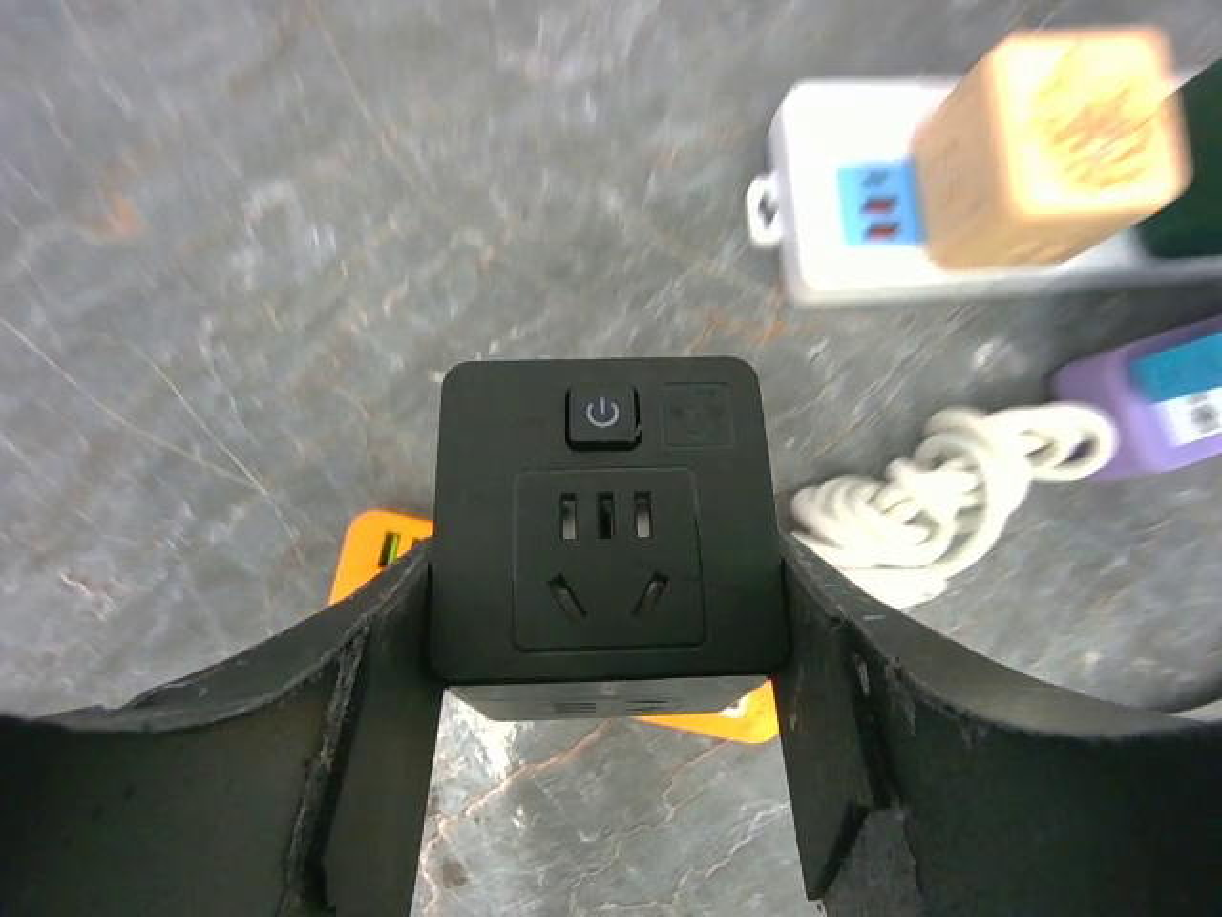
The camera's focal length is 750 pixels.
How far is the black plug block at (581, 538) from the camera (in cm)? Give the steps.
True size ≈ 5.8 cm
Edge pixels: (433, 542), (775, 534)
Size in the image = √((775 - 433)² + (542 - 534)²) = 342 px
Depth = focal length × true size / size in the image = 750 × 5.8 / 342 = 12.7 cm
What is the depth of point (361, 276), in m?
0.291
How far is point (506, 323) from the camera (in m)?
0.293
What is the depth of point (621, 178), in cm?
30.3
